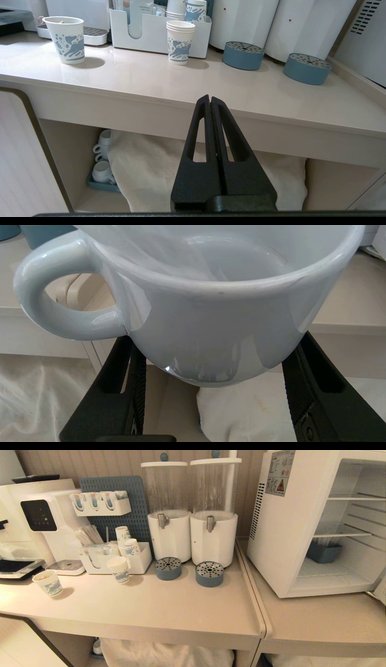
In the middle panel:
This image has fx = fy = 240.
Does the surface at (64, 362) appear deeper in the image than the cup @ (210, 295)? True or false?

True.

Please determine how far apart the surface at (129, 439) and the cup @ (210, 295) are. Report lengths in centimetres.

Roughly 4.5 cm.

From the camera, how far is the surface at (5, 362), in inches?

Roughly 25.3 in.

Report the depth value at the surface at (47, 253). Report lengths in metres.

Roughly 0.078 m.

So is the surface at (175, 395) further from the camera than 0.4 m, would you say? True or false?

True.

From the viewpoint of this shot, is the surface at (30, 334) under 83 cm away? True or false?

True.

